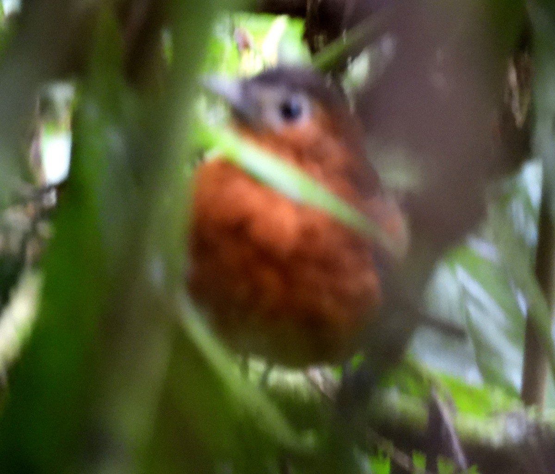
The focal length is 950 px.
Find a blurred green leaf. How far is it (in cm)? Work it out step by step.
Position in the image: (293, 183)
Opposite edges: (199, 129), (405, 250)
Span in the image = sqrt((405 - 199)**2 + (250 - 129)**2) = 239 px
True span ~ 6.8 cm
Depth = focal length * true span / span in the image = 950 * 6.8 / 239 = 27.0 cm
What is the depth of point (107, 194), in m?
0.247
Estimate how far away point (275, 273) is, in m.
0.388
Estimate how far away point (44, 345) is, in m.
0.239
